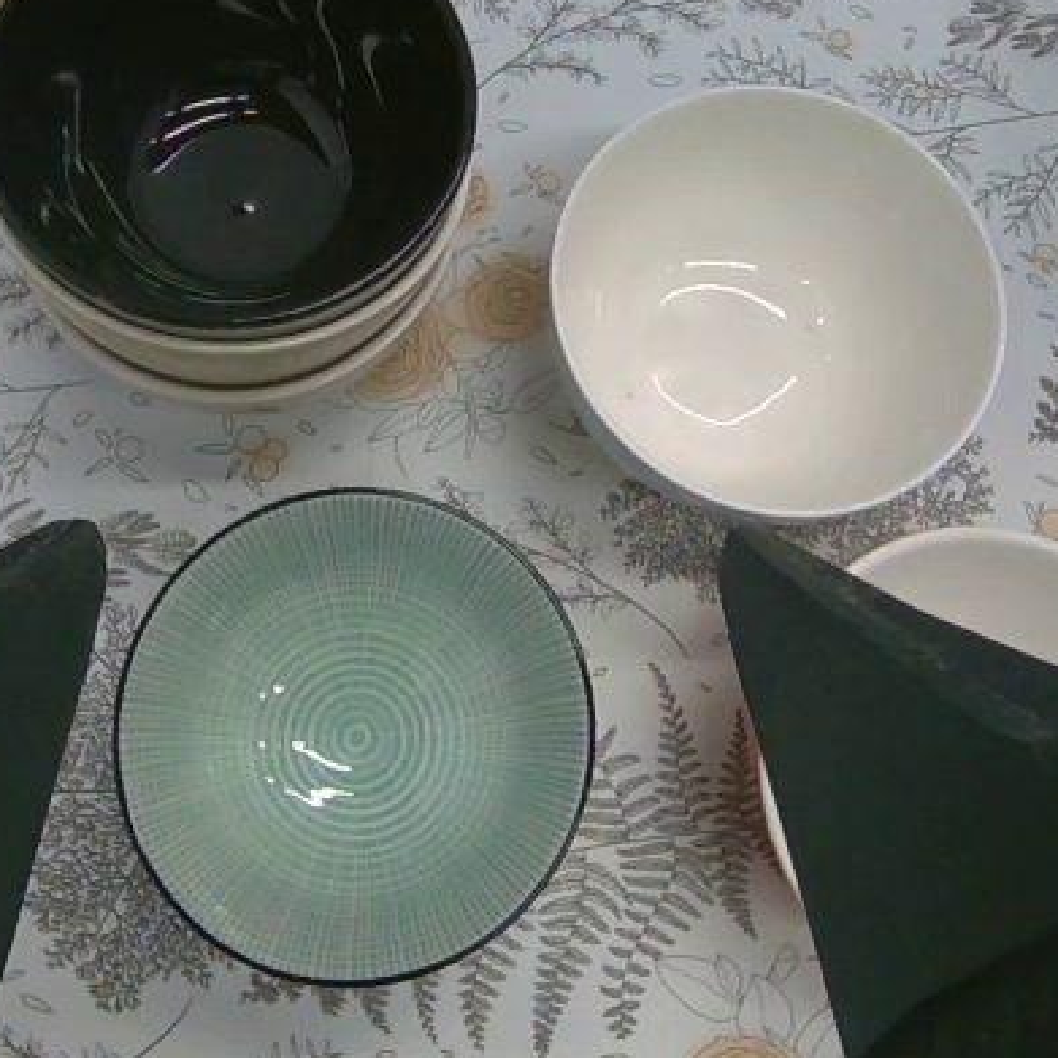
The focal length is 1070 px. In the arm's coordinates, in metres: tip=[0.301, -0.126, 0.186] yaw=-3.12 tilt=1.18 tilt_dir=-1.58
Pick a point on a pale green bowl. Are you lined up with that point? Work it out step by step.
Pale green bowl: at (353, 713)
Going straight down, the gripper lands at: (382, 651)
Offset right in the picture: about -0.007 m
Offset up in the picture: about -0.017 m
Picture right, in the arm's axes = (cos(yaw), sin(yaw)) = (cos(-3.12), sin(-3.12)) = (-1.000, -0.022)
Picture up, in the arm's axes = (-sin(yaw), cos(yaw)) = (0.022, -1.000)
Move = offset right * picture right + offset up * picture up = -0.007 * (-1.000, -0.022) + (-0.017) * (0.022, -1.000) = (0.007, 0.017) m
Goal = tip + move = (0.301, -0.126) + (0.007, 0.017) = (0.308, -0.109) m
Distance to move = sqrt(0.007^2 + 0.017^2) = 0.018 m
Lined up (within 0.02 m)? 0.018 < 0.02, so yes
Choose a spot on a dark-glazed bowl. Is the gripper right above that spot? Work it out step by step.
Dark-glazed bowl: at (220, 104)
Going straight down, the gripper lands at: (382, 651)
Offset right in the picture: about -0.045 m
Offset up in the picture: about 0.134 m
Picture right, in the arm's axes = (cos(yaw), sin(yaw)) = (cos(-3.12), sin(-3.12)) = (-1.000, -0.022)
Picture up, in the arm's axes = (-sin(yaw), cos(yaw)) = (0.022, -1.000)
Move = offset right * picture right + offset up * picture up = -0.045 * (-1.000, -0.022) + 0.134 * (0.022, -1.000) = (0.048, -0.133) m
Goal = tip + move = (0.301, -0.126) + (0.048, -0.133) = (0.349, -0.259) m
Distance to move = sqrt(0.048^2 + (-0.133)^2) = 0.141 m
Lined up (within 0.02 m)? 0.141 >= 0.02, so no
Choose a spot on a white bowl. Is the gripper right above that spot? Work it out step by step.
White bowl: at (775, 277)
Going straight down, the gripper lands at: (382, 651)
Offset right in the picture: about 0.114 m
Offset up in the picture: about 0.107 m
Picture right, in the arm's axes = (cos(yaw), sin(yaw)) = (cos(-3.12), sin(-3.12)) = (-1.000, -0.022)
Picture up, in the arm's axes = (-sin(yaw), cos(yaw)) = (0.022, -1.000)
Move = offset right * picture right + offset up * picture up = 0.114 * (-1.000, -0.022) + 0.107 * (0.022, -1.000) = (-0.112, -0.110) m
Goal = tip + move = (0.301, -0.126) + (-0.112, -0.110) = (0.189, -0.236) m
Distance to move = sqrt((-0.112)^2 + (-0.110)^2) = 0.157 m
Lined up (within 0.02 m)? 0.157 >= 0.02, so no
